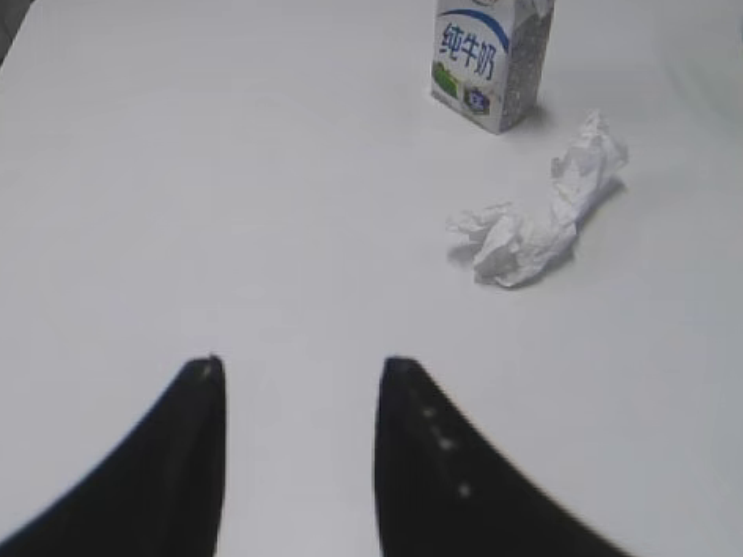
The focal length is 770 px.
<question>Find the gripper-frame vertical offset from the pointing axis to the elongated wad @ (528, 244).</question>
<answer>The gripper should go 10.0cm down.</answer>
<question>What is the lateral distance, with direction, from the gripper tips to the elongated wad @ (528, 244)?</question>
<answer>That's 13.2cm to the right.</answer>
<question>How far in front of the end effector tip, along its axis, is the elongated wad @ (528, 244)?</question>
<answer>Still 29.4cm.</answer>
